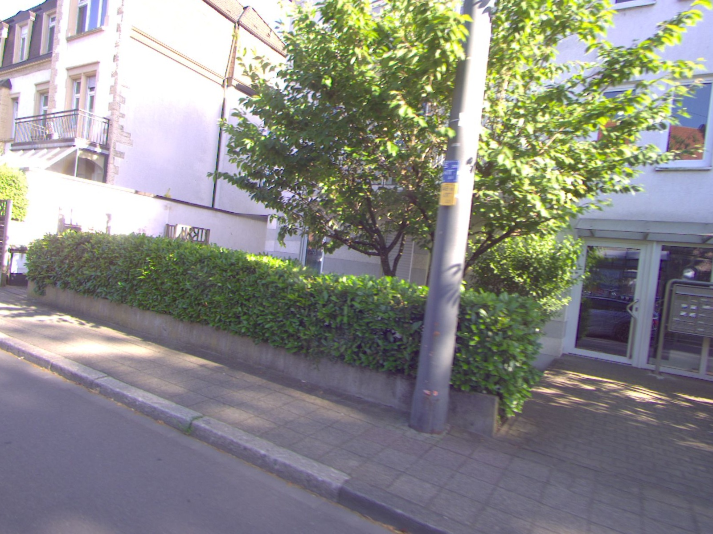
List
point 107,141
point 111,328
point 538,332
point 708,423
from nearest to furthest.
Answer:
point 538,332, point 708,423, point 111,328, point 107,141

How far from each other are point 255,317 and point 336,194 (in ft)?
5.98

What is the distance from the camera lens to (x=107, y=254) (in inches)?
279

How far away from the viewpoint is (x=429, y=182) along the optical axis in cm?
583

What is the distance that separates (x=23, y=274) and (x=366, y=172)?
24.2 ft

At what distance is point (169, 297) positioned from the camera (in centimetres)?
629

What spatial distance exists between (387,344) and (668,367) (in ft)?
19.2

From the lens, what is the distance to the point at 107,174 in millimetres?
15781

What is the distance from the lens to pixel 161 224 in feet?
45.4

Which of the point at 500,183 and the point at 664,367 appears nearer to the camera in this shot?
the point at 500,183

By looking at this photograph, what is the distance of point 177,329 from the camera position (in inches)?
248

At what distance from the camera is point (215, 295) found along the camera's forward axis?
578 centimetres

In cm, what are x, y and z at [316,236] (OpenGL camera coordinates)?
(-66, 49, -723)

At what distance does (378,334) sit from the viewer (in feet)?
15.0

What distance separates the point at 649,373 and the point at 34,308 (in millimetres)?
10488

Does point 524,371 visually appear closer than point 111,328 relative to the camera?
Yes

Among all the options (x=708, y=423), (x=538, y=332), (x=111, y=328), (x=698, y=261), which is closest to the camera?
(x=538, y=332)

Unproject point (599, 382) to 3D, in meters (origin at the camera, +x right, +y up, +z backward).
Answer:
(3.45, -1.59, -6.22)

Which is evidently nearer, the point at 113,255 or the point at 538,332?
the point at 538,332

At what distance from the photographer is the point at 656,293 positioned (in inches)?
292

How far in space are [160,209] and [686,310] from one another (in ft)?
44.1

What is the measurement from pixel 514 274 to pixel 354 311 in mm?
2845

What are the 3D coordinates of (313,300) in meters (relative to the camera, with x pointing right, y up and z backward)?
(-0.49, -0.37, -5.02)
